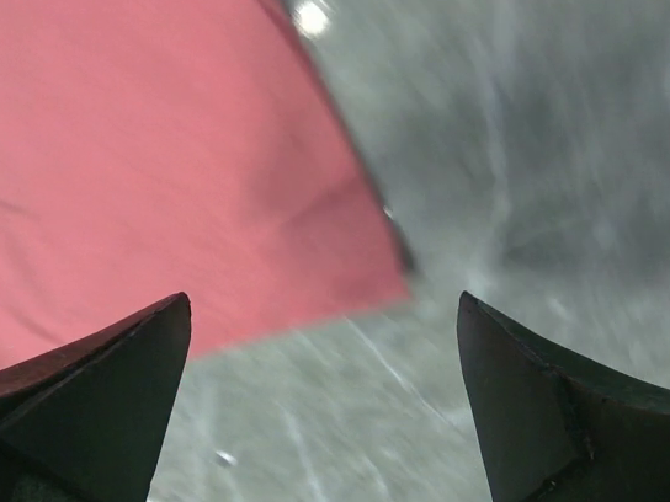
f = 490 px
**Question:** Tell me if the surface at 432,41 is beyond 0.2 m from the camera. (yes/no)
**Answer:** no

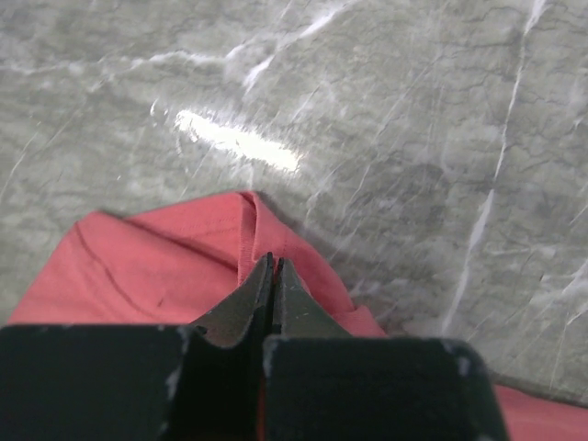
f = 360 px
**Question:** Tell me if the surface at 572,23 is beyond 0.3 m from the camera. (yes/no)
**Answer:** no

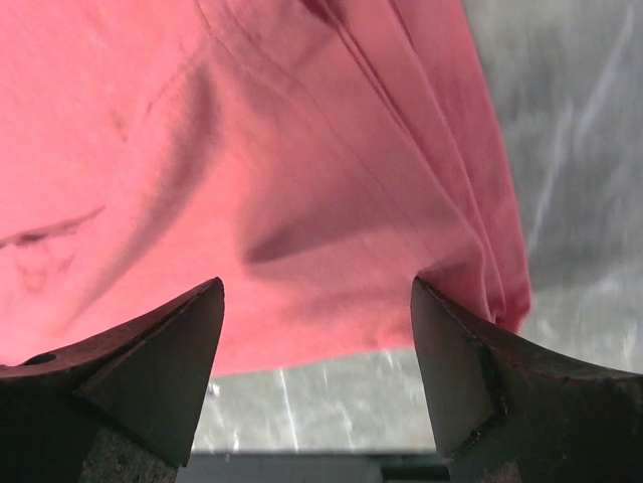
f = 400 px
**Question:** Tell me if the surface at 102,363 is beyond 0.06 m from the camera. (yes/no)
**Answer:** yes

